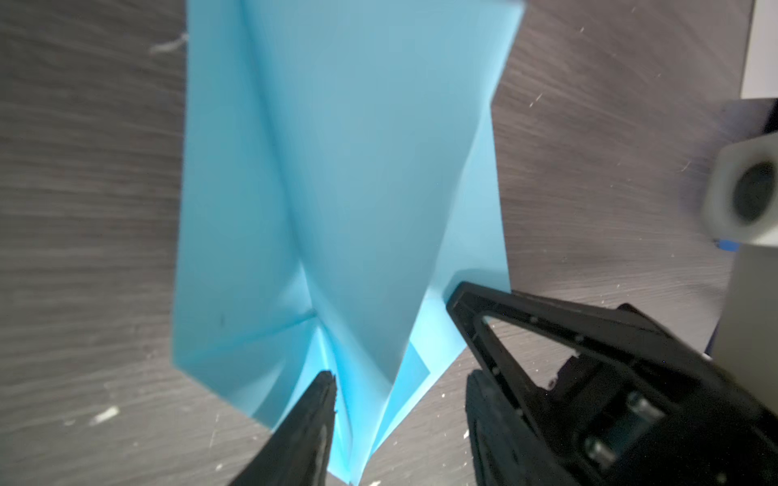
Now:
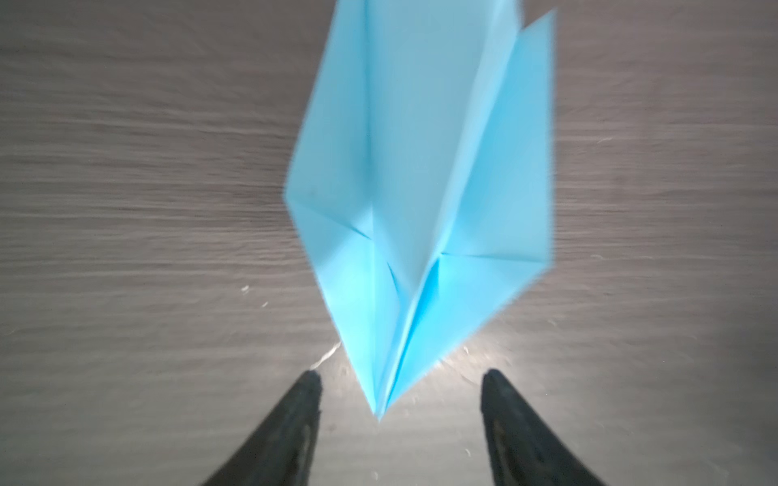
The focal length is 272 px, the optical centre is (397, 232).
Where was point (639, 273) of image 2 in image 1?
[604, 74]
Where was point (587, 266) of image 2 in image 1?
[571, 39]
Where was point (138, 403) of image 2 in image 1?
out of view
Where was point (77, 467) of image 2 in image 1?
out of view
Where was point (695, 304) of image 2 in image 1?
[627, 130]
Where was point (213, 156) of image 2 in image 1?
out of view
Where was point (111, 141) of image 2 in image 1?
out of view
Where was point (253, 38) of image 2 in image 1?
out of view
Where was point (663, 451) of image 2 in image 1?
[577, 286]
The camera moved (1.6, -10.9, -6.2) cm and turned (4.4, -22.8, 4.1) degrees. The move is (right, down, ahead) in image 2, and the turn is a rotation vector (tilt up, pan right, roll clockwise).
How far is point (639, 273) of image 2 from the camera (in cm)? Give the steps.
In image 1: (604, 74)
Lens distortion: small, but non-square pixels can throw off triangulation
Estimated depth ≈ 16.7 cm
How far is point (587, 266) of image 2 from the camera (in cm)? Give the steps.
In image 1: (571, 39)
Lens distortion: small, but non-square pixels can throw off triangulation
Estimated depth ≈ 16.3 cm
